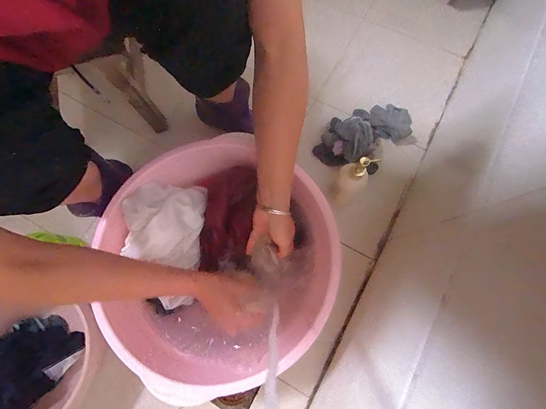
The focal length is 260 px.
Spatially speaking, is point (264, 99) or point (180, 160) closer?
point (264, 99)

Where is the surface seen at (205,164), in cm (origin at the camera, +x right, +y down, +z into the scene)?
(-12.8, -7.6, 49.2)

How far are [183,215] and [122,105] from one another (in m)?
0.330

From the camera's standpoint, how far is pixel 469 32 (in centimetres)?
69.5

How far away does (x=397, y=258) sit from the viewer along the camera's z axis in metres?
0.528

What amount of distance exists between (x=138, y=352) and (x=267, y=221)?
0.909ft

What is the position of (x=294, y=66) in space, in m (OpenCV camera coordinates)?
(0.027, -0.166, 0.311)

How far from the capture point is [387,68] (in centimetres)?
76.8

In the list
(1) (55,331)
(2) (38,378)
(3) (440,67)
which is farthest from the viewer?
(3) (440,67)

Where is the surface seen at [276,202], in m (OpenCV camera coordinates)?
(0.006, -0.004, 0.396)

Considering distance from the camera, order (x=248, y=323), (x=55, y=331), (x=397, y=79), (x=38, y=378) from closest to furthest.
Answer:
(x=248, y=323)
(x=38, y=378)
(x=55, y=331)
(x=397, y=79)

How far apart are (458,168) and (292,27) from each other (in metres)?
0.521

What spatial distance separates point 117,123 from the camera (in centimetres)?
59.1

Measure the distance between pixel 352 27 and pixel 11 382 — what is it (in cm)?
108.9

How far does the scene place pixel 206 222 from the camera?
0.499m

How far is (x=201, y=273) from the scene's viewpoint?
41.1 cm

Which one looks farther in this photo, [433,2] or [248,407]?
[433,2]

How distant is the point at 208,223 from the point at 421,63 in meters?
0.741

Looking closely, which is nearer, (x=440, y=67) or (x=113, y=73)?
(x=113, y=73)

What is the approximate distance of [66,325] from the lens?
55.0 cm

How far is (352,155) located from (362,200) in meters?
0.116

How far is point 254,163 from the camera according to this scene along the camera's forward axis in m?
0.493

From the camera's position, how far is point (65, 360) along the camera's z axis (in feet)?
1.698
